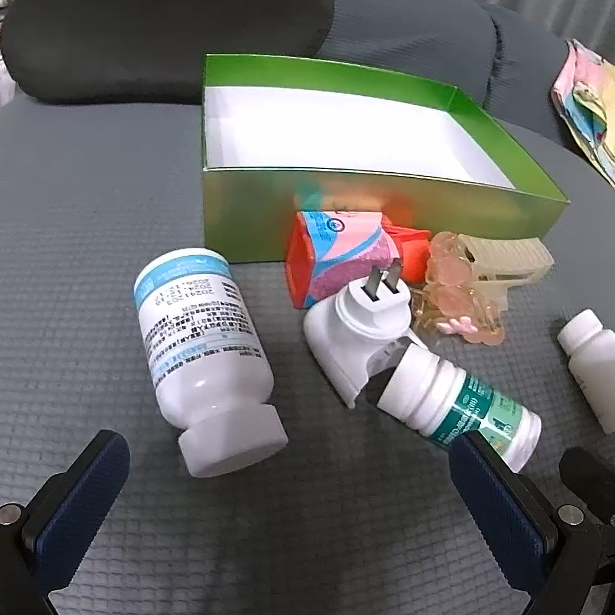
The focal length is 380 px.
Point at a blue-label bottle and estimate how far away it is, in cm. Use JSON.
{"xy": [204, 354], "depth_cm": 14.4}
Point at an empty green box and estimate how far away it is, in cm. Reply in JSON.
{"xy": [375, 202], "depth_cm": 20.8}
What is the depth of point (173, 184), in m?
0.268
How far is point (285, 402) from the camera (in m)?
0.185
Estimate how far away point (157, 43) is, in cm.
29.8
